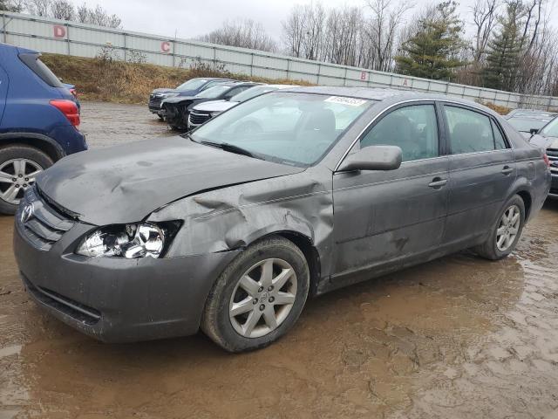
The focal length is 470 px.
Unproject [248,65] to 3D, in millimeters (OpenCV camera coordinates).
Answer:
(-2144, -9935, 32625)

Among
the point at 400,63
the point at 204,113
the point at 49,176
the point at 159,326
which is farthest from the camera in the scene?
the point at 400,63

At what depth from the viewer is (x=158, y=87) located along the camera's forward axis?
28156mm

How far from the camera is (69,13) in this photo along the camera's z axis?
57719 millimetres

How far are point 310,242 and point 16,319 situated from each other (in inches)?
78.2

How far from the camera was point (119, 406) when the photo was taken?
2367 millimetres

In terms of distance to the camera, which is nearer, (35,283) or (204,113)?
(35,283)

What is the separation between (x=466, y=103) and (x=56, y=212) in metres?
3.69

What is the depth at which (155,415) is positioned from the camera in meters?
2.33

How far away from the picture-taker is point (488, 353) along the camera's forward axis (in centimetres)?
318

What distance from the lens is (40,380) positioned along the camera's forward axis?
2.52 metres

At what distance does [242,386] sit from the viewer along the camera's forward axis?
8.55 feet

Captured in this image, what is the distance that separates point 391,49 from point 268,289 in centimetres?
6696

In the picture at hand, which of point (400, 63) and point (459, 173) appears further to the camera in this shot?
point (400, 63)

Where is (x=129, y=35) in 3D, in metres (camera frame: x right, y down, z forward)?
(-9.08, -10.56, 28.59)

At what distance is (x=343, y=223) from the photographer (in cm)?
315

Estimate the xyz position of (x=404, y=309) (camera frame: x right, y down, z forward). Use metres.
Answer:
(1.00, 0.79, 3.72)

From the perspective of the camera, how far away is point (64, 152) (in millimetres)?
5383

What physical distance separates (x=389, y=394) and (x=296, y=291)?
0.81 m

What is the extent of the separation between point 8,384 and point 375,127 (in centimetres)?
281

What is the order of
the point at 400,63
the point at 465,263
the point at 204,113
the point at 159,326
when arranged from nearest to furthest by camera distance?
the point at 159,326 → the point at 465,263 → the point at 204,113 → the point at 400,63

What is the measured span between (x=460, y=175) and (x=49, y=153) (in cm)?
440

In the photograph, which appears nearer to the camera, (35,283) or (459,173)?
(35,283)
